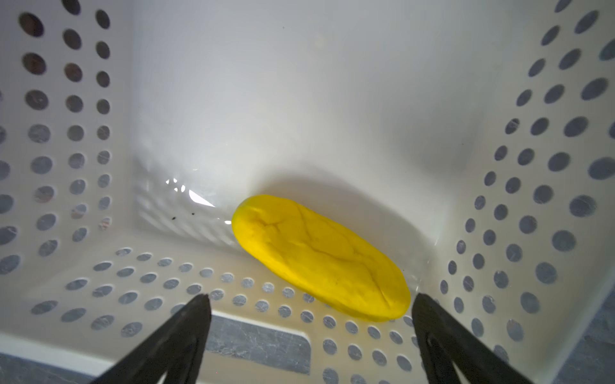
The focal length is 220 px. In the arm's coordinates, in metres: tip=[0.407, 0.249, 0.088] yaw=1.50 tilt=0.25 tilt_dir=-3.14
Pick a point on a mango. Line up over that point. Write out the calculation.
Mango: at (319, 259)
Going straight down, the gripper lands at: (310, 264)
Offset right in the image ≈ 0.005 m
Offset up in the image ≈ 0.002 m
Image right, in the arm's axes = (cos(yaw), sin(yaw)) = (cos(1.50), sin(1.50)) = (0.071, 0.997)
Image up, in the arm's axes = (-sin(yaw), cos(yaw)) = (-0.997, 0.071)
Move = offset right × image right + offset up × image up = 0.005 × (0.071, 0.997) + 0.002 × (-0.997, 0.071) = (-0.002, 0.005) m
New position = tip + move = (0.407, 0.249) + (-0.002, 0.005) = (0.405, 0.254) m
Distance to move = √((-0.002)² + 0.005²) = 0.005 m
Lined up already (within 0.02 m)? 0.005 < 0.02, so yes
